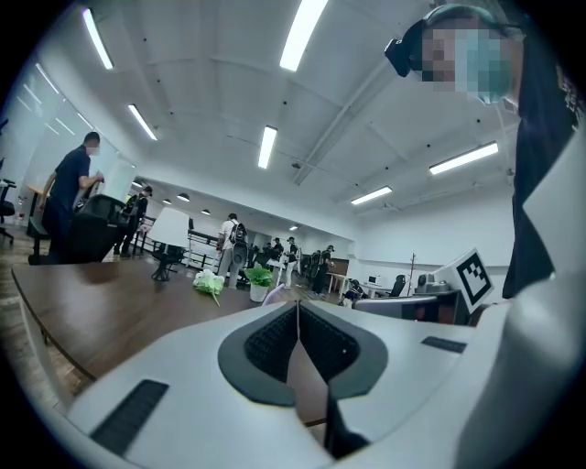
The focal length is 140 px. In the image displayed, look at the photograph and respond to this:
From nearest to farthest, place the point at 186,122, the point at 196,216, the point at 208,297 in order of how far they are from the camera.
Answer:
1. the point at 208,297
2. the point at 186,122
3. the point at 196,216

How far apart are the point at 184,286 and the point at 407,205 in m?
4.78

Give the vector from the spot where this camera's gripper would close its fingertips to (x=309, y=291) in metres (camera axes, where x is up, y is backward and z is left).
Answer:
(-1.903, -4.296, -0.457)

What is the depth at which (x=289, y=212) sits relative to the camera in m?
4.25

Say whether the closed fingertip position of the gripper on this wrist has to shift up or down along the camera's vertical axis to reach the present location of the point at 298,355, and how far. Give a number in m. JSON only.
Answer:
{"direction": "down", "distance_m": 0.314}

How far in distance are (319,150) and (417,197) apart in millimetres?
2753

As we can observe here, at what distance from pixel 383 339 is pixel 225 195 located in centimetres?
437.5

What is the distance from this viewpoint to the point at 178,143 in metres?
3.25

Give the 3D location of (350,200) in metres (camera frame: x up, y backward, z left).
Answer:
(1.074, -4.240, -1.782)

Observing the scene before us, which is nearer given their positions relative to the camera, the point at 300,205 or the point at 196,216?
the point at 300,205

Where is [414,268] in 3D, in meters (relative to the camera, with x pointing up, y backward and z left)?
(-0.888, -2.769, -2.970)

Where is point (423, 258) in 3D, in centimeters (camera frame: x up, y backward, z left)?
(-61.6, -260.4, -309.4)

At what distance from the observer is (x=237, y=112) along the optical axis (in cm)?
234.0

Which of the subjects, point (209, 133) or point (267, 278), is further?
point (209, 133)

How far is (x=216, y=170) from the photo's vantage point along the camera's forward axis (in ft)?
11.99

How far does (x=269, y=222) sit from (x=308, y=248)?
195.9cm

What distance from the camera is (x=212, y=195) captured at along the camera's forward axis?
361.3 centimetres

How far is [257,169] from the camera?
4.01 meters

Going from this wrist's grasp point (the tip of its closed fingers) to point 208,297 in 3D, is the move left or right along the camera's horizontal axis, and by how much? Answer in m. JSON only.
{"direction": "left", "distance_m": 0.431}

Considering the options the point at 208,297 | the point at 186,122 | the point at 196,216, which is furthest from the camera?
the point at 196,216

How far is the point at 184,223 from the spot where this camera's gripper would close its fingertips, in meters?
0.80

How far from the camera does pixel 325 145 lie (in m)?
2.70

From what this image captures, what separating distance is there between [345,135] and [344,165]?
890mm

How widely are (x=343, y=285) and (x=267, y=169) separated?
4.48 meters

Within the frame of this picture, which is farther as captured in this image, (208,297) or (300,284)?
(300,284)

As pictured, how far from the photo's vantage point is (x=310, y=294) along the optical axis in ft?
13.57

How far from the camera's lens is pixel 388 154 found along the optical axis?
233.6 cm
